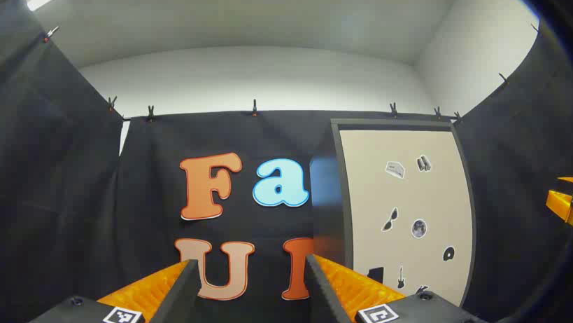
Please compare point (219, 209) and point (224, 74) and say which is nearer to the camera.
point (219, 209)
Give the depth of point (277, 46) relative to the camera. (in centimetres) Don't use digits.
two hundred two centimetres
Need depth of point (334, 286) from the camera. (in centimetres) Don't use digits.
eleven centimetres
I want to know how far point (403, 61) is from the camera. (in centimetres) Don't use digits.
two hundred fifteen centimetres
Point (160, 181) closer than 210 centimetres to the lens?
yes
